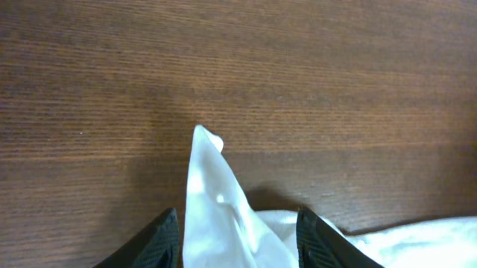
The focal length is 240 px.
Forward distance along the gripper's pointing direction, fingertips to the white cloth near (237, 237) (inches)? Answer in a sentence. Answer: That'd be 1.3 inches.
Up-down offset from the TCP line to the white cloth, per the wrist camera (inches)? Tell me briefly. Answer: Approximately 1.9 inches down.
